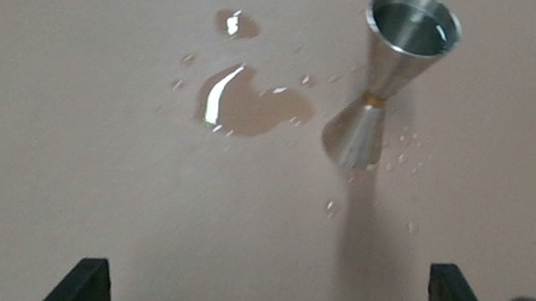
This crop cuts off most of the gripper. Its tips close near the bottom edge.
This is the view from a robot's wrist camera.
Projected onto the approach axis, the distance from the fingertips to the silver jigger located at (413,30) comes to 5.3 in.
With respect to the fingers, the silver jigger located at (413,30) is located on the right.
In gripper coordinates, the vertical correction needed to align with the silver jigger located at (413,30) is 3.1 in up.
